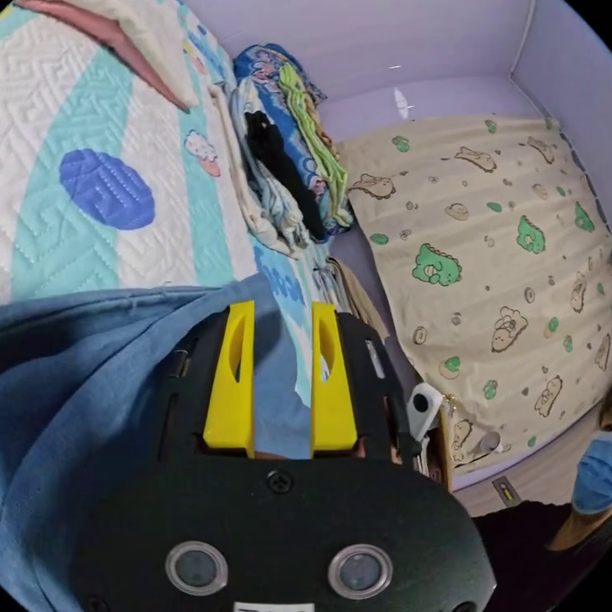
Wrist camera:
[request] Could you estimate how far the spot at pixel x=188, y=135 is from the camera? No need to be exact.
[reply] about 277 mm
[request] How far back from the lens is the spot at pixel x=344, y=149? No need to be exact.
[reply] about 1407 mm
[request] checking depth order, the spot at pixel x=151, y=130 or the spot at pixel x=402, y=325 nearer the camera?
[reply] the spot at pixel x=151, y=130
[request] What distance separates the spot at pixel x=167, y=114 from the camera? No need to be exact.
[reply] about 232 mm
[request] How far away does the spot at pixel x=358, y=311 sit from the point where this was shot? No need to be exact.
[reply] about 1073 mm
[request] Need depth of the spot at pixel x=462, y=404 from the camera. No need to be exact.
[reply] about 1221 mm
